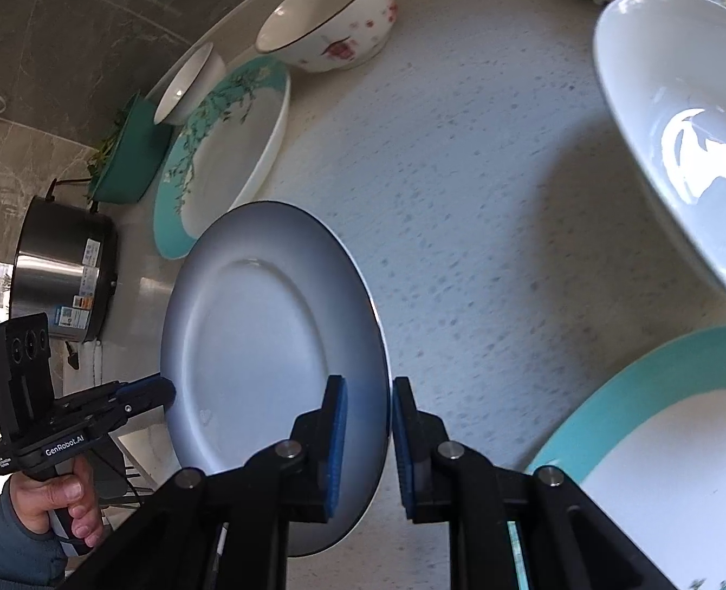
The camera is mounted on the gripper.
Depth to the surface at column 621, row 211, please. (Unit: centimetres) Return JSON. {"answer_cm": 10.9}
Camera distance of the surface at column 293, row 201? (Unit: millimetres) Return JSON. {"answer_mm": 211}
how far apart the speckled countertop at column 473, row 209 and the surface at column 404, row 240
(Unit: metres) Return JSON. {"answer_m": 0.037}
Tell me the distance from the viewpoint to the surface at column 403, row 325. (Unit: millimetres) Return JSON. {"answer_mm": 156}
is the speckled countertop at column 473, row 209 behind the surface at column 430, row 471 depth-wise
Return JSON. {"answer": true}
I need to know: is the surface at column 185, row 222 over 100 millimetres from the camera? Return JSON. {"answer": true}
